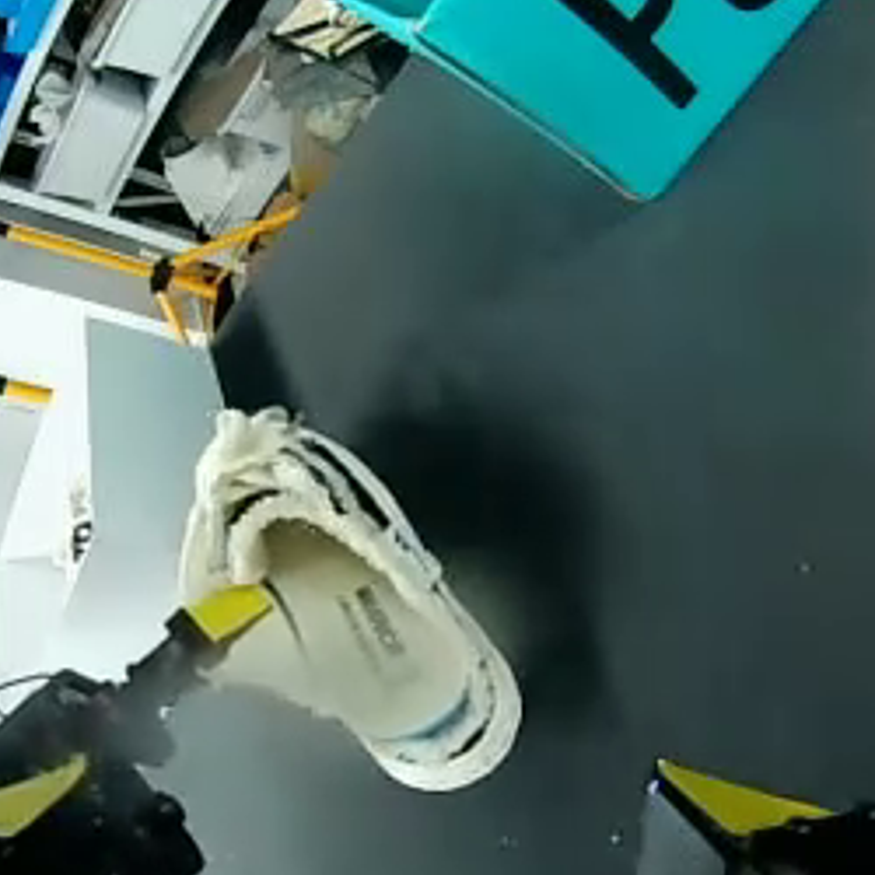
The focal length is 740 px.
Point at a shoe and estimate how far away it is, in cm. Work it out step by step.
Location: (376, 649)
Endpoints: (209, 448), (446, 790)
Size in pixels = √((446 - 209)² + (790 - 448)²) = 416 px
Real size ≈ 19.8 cm
Distance from the camera = focal length × real size / size in pixels = 740 × 19.8 / 416 = 35.2 cm
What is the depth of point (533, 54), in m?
0.246
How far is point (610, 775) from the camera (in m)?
0.294
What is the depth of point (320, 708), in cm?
33.0
